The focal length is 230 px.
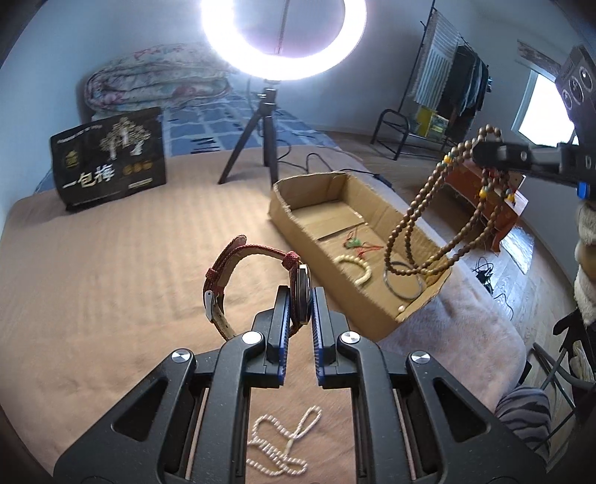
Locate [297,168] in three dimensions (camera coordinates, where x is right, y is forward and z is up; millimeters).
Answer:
(-5, 524, 158)

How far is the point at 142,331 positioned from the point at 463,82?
8.342 feet

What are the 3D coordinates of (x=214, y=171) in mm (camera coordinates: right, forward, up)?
(-180, 451, 135)

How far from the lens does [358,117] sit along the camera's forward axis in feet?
6.322

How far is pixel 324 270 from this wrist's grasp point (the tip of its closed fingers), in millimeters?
145

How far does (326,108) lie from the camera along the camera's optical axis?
1.746 meters

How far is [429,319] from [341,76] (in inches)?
76.08

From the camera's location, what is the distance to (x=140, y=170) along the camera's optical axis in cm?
33.5

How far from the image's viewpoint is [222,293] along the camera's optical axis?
117 millimetres

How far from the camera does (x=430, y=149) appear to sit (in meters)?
2.436

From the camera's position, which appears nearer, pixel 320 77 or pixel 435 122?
pixel 320 77

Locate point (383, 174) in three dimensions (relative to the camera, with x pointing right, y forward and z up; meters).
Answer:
(0.569, 1.452, 0.414)

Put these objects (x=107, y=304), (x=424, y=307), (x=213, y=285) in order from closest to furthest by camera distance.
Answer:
(x=213, y=285) < (x=107, y=304) < (x=424, y=307)

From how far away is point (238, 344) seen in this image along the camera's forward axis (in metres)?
0.074

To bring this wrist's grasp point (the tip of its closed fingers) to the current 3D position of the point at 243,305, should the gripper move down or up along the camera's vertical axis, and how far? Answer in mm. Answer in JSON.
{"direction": "down", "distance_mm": 47}

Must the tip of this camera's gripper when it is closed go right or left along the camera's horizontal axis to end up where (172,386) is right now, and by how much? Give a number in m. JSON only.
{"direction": "left", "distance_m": 0.038}

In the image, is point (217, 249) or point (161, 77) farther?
point (161, 77)

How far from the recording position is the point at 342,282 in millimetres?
247

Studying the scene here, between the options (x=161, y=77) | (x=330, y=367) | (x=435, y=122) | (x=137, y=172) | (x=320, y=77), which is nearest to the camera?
(x=330, y=367)

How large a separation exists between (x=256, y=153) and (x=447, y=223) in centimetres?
119.8

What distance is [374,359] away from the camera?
0.067 meters

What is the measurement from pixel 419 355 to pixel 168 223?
1.182 feet

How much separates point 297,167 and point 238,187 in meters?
0.167

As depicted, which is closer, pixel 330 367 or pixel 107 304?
pixel 330 367

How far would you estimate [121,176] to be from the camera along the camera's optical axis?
1.030ft

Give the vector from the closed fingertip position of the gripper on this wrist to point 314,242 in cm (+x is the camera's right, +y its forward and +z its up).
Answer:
(1.7, 13.4, 2.6)

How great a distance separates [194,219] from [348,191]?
281mm
